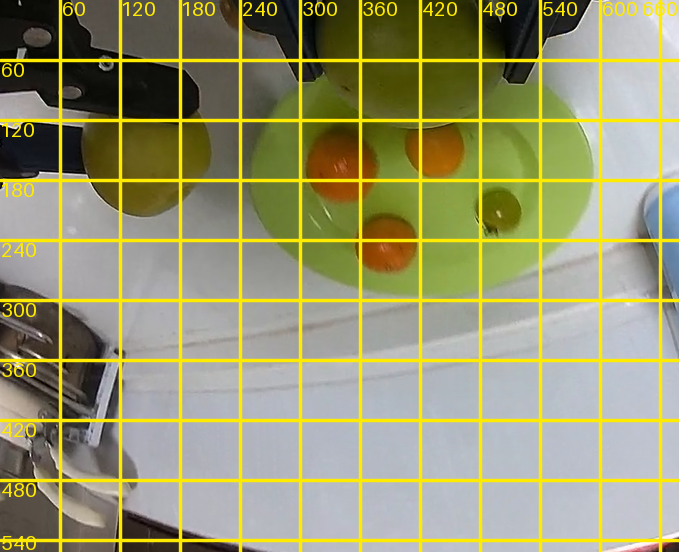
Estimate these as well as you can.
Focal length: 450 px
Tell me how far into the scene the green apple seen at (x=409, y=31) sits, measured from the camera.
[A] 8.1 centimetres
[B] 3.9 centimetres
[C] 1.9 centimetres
[A]
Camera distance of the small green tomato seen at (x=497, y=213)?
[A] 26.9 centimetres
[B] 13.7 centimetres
[A]
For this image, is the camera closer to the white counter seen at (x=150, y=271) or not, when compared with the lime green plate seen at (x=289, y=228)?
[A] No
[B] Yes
[A]
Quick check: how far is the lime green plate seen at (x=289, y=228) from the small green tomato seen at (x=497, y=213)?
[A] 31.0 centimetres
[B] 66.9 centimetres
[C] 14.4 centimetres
[C]
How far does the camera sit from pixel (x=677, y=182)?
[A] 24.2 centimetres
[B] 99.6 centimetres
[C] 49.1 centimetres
[A]
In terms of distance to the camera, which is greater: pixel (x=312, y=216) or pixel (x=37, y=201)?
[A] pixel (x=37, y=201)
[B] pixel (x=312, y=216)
[A]
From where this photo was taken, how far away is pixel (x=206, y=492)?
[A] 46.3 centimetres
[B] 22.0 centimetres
[A]
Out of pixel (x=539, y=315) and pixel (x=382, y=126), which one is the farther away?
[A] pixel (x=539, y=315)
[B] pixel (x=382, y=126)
[A]
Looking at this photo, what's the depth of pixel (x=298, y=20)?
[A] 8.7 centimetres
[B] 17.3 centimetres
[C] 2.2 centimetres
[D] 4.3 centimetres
[A]
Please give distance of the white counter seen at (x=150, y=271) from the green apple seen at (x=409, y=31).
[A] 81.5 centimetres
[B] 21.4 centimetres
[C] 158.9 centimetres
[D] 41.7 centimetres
[D]
